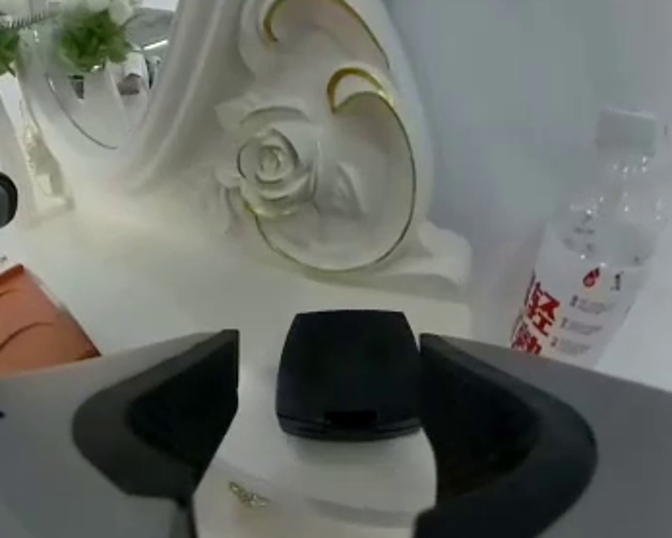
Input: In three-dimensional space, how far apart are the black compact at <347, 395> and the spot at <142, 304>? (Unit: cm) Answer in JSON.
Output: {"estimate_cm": 18.4}
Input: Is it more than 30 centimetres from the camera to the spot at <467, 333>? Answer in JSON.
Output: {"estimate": false}
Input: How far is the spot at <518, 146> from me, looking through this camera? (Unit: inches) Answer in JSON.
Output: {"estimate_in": 5.7}
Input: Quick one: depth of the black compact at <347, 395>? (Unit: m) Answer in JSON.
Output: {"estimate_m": 0.123}
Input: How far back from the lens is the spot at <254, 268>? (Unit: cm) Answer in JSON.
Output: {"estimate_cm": 24.1}
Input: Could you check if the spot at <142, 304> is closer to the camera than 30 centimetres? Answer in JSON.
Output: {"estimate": true}
